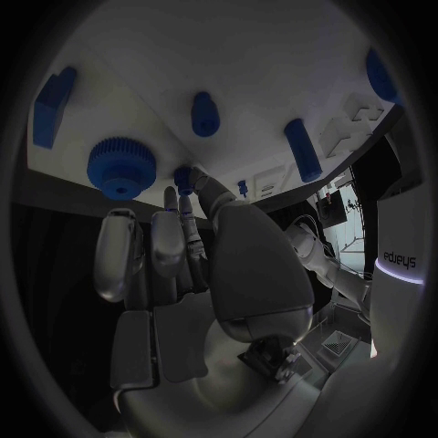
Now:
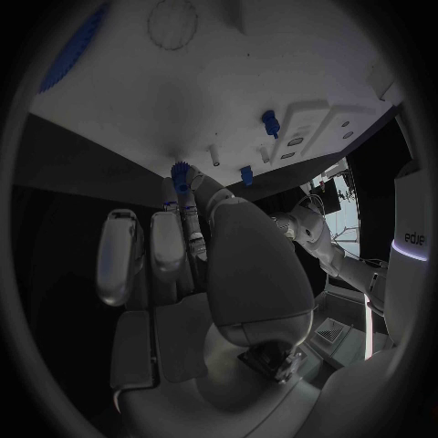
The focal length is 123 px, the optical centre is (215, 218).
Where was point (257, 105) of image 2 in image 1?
[232, 181]
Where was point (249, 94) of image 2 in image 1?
[225, 179]
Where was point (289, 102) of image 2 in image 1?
[253, 174]
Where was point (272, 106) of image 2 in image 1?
[241, 178]
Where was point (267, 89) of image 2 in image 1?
[235, 175]
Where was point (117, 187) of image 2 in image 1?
[150, 218]
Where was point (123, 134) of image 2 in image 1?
[160, 201]
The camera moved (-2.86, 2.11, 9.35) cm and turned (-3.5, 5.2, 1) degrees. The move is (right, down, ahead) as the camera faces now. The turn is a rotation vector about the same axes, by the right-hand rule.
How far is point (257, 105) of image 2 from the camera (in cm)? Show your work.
Match in image 1: (232, 181)
Lens distortion: too large to triangulate
Depth ≈ 8.4 cm
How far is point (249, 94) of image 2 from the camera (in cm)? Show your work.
Match in image 1: (225, 179)
Lens distortion: too large to triangulate
Depth ≈ 7.3 cm
